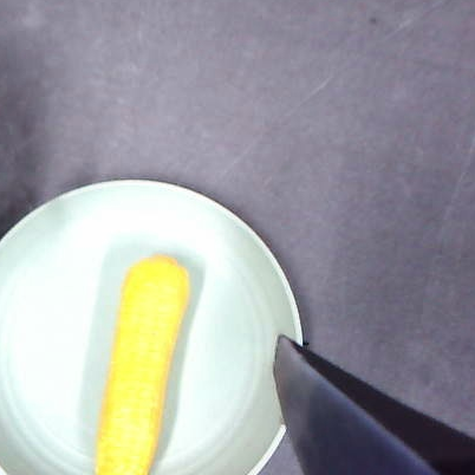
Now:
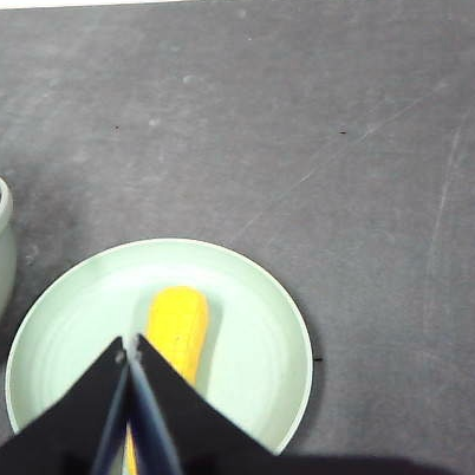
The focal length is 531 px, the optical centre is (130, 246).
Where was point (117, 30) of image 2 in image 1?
out of view
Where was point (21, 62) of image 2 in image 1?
out of view
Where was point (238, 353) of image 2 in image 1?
[218, 331]
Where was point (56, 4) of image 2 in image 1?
out of view
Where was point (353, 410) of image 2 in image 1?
hidden
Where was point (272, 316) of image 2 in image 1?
[261, 292]
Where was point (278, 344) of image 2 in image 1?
[264, 326]
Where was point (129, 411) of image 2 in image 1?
on the gripper
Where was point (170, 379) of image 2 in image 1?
on the gripper
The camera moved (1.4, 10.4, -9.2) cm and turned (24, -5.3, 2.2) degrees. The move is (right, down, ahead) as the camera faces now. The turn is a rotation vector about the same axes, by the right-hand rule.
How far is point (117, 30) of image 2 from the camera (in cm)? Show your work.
Match in image 1: out of view, so can't triangulate
Depth by eye ≈ 72.3 cm
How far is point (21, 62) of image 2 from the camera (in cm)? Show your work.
Match in image 1: out of view, so can't triangulate
Depth by eye ≈ 71.0 cm
